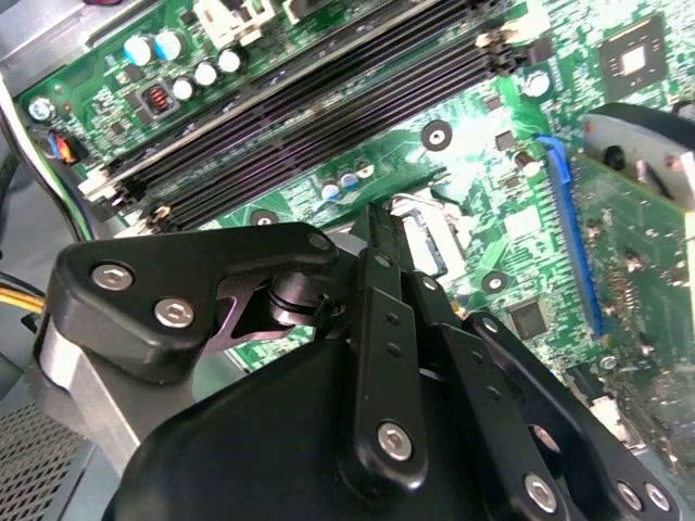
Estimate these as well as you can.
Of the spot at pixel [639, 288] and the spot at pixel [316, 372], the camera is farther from the spot at pixel [639, 288].
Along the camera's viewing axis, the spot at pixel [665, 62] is 6.0 in out.
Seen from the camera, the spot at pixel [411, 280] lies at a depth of 5.0 in.
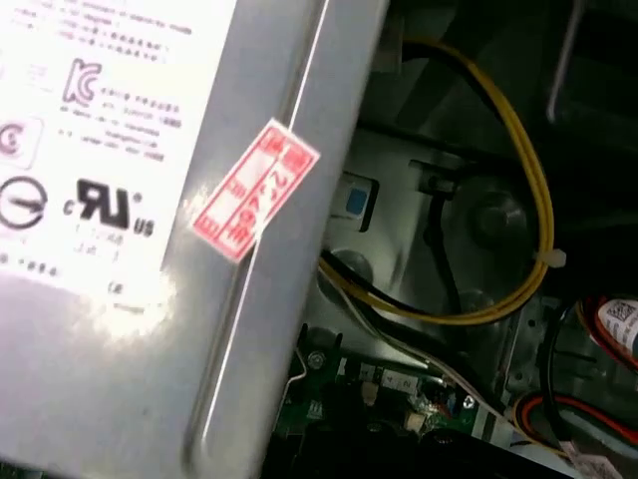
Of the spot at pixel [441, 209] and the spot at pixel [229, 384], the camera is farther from the spot at pixel [441, 209].
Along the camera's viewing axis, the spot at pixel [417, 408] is 7.1 in out.
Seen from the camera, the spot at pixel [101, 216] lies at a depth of 1.7 in.
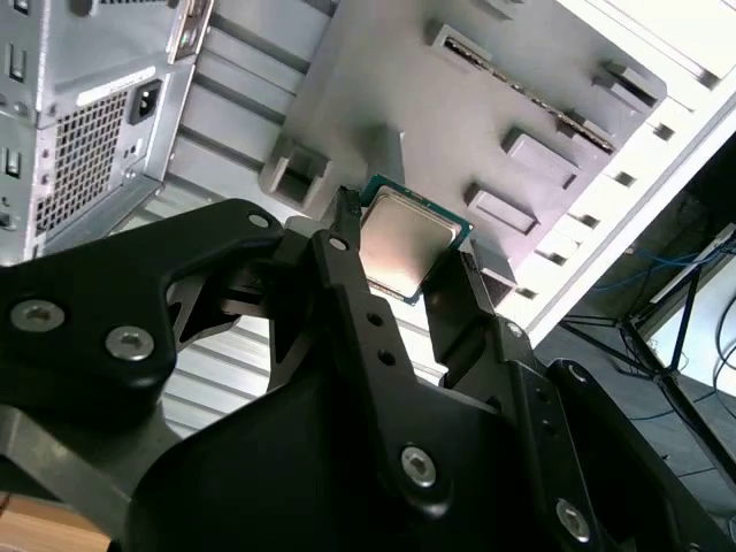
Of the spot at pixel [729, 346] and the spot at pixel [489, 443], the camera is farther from the spot at pixel [729, 346].
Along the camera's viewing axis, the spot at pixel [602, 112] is 12.2 in out.
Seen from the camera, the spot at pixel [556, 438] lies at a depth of 3.3 in.
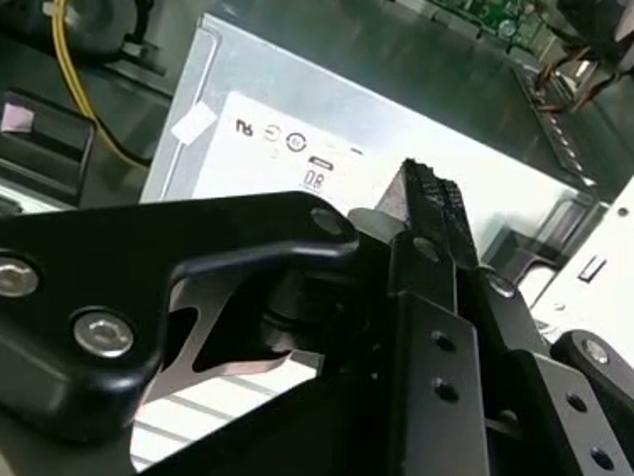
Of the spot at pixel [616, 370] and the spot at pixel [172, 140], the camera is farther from the spot at pixel [172, 140].
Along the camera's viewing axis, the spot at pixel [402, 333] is 3.6 in out.
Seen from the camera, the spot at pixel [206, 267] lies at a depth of 3.7 in.
